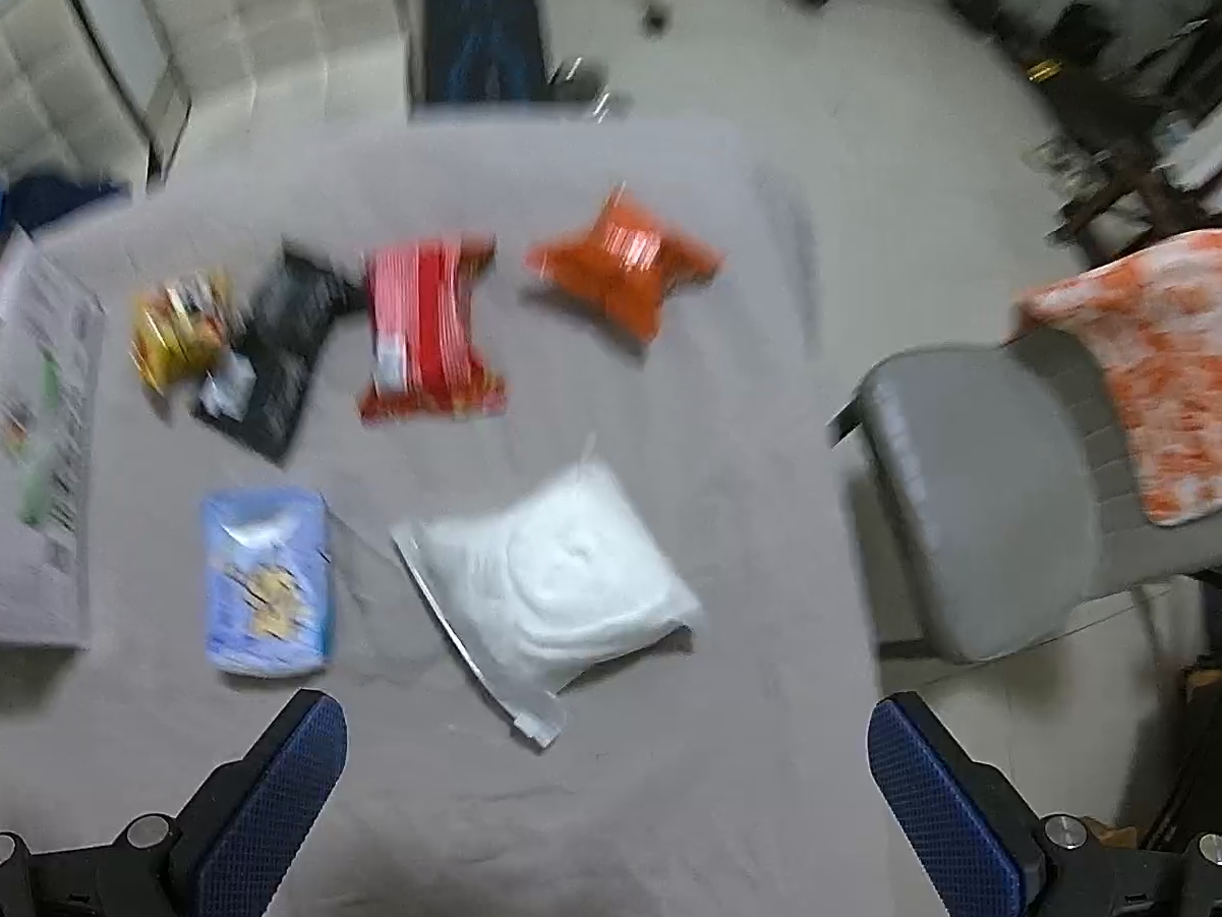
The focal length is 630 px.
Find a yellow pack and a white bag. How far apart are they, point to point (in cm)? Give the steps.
Yellow pack: at (180, 329), depth ≈ 32.2 cm
White bag: at (557, 583), depth ≈ 30.0 cm
Offset in the image plane ≈ 29.2 cm
Depth offset = 32.2 - 30.0 = 2.2 cm
Total distance = √(offset in the image plane² + depth offset²) = √(29.2² + 2.2²) = 29.3 cm
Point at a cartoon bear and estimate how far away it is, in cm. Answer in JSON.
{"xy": [267, 583], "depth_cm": 31.2}
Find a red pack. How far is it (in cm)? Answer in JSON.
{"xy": [424, 334], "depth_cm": 34.9}
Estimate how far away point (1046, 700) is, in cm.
112.0
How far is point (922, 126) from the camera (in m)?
1.435
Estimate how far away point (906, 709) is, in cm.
10.2
